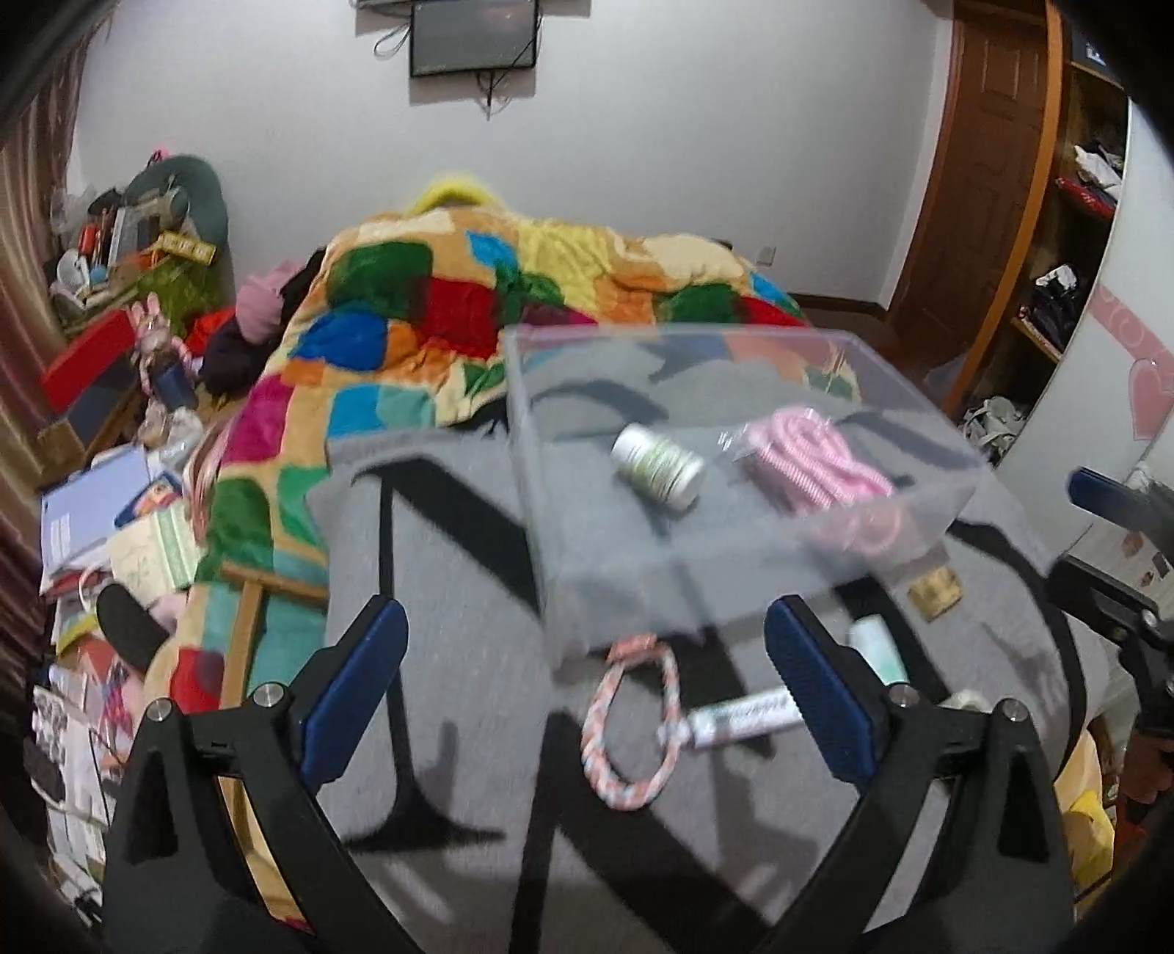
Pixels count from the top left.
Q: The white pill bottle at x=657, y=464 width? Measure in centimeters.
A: 3.5 cm
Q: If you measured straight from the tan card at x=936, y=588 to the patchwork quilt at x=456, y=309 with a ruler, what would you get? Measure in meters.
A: 0.643 m
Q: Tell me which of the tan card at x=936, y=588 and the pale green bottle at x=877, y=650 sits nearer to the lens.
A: The pale green bottle
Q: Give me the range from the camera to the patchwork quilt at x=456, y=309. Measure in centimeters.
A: 60.5 cm
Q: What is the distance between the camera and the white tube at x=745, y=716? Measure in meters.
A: 0.154 m
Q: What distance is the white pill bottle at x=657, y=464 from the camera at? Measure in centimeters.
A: 24.1 cm
